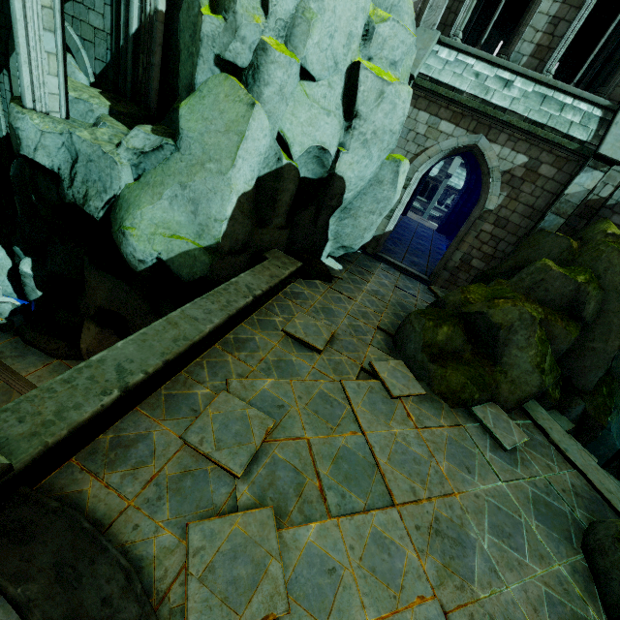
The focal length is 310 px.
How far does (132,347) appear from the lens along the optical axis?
4.49m

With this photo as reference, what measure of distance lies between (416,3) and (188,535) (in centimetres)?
4196

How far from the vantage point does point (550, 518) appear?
559 centimetres

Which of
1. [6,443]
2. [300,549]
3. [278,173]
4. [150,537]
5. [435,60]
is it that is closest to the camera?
[6,443]

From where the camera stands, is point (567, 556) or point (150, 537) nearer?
point (150, 537)

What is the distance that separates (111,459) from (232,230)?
520 cm

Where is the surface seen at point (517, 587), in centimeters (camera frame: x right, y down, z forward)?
(294, 393, 439)

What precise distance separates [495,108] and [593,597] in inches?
483

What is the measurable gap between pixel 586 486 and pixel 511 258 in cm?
712

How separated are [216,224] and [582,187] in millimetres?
11435

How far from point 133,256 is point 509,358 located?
31.2 feet

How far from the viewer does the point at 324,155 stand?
8.47 meters

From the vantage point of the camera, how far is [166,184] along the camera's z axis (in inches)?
283

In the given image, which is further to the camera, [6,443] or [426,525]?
[426,525]

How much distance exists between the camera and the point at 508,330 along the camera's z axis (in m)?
7.54

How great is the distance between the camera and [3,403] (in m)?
11.0

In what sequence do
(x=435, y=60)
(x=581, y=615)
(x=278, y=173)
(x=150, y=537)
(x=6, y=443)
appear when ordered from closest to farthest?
(x=6, y=443), (x=150, y=537), (x=581, y=615), (x=278, y=173), (x=435, y=60)

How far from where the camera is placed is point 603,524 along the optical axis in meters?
5.46

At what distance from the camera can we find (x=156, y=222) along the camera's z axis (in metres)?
7.34

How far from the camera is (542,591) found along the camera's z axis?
4484mm

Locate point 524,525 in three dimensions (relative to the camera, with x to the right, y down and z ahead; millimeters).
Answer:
(3645, 3661, 5266)

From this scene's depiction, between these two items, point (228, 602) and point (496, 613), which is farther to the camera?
point (496, 613)

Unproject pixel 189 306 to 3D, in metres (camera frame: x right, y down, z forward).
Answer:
(-2.19, -0.06, 5.62)
